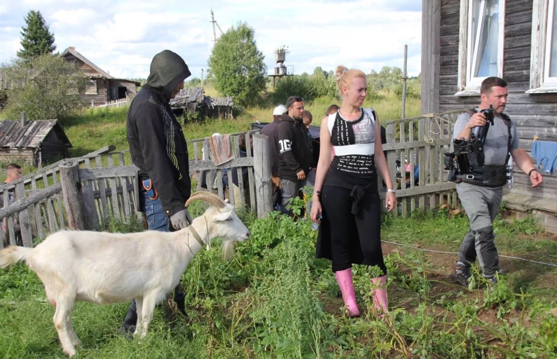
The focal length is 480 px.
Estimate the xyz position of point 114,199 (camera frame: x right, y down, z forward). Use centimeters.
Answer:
(-232, 28, 679)

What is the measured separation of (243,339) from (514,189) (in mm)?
5811

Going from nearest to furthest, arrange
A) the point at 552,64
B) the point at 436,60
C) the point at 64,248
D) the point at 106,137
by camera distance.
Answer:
1. the point at 64,248
2. the point at 552,64
3. the point at 436,60
4. the point at 106,137

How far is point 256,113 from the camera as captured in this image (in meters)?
34.5

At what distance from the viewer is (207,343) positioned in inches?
137

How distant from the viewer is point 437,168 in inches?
317

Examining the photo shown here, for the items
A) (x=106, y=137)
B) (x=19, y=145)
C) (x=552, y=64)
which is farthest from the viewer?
(x=106, y=137)

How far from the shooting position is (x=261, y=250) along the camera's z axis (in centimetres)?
561

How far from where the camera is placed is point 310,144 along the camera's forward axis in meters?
7.49

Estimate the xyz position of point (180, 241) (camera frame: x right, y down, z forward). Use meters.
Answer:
(-0.76, 0.48, 3.74)

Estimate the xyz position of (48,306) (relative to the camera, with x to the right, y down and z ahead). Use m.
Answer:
(-2.09, 1.15, 4.35)

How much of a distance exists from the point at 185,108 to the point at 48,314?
84.8ft

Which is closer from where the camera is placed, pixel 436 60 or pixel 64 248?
pixel 64 248

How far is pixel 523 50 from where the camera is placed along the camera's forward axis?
280 inches

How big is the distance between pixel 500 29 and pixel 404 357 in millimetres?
6206

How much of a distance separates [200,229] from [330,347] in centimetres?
139

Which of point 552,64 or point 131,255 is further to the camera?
point 552,64

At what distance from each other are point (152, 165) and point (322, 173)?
1308 millimetres

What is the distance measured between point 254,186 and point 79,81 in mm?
28391

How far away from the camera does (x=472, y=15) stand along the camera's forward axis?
7.92 m

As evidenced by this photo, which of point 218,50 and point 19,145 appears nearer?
point 19,145

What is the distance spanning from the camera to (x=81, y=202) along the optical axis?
621cm

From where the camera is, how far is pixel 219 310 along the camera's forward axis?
379 cm
